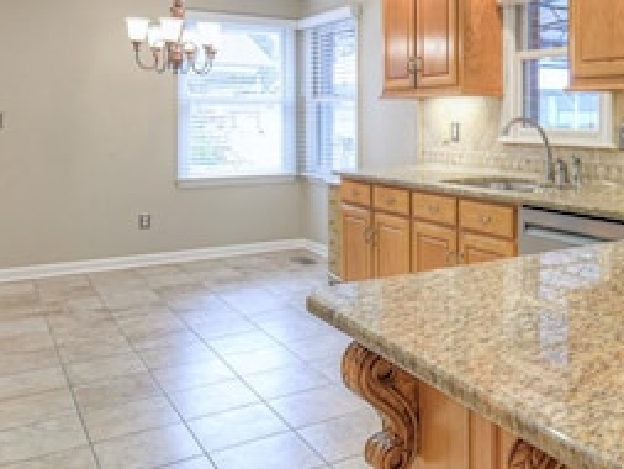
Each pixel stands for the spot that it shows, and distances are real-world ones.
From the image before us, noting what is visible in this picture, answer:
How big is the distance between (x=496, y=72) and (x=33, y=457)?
2757 mm

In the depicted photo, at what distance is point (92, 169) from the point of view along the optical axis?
5966 mm

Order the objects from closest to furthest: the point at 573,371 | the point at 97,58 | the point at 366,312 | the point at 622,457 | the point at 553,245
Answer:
1. the point at 622,457
2. the point at 573,371
3. the point at 366,312
4. the point at 553,245
5. the point at 97,58

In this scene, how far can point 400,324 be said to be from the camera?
116cm

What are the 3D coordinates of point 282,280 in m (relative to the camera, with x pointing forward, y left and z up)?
(5.59, 0.17, -0.32)

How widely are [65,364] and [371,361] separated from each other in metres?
3.09

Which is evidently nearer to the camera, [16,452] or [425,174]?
[16,452]

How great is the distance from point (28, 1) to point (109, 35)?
58cm

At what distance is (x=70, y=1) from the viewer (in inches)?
224

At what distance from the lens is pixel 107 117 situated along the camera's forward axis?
19.5 ft

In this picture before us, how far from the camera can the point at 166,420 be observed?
3.27 metres

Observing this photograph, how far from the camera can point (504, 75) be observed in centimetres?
386

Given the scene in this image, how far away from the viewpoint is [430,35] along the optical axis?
4.01 metres

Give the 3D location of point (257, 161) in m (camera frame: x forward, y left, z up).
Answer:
(6.53, 0.44, 0.67)

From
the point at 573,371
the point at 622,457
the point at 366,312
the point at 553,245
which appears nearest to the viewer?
the point at 622,457

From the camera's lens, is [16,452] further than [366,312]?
Yes

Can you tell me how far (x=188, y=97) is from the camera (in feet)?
20.3

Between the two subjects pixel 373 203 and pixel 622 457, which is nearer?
pixel 622 457

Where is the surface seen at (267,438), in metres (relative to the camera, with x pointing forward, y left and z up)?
(3.02, 0.14, -0.77)

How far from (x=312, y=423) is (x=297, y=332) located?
1227 mm

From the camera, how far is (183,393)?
3542 mm

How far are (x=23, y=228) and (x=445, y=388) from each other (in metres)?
5.38

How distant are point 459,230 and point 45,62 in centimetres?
374
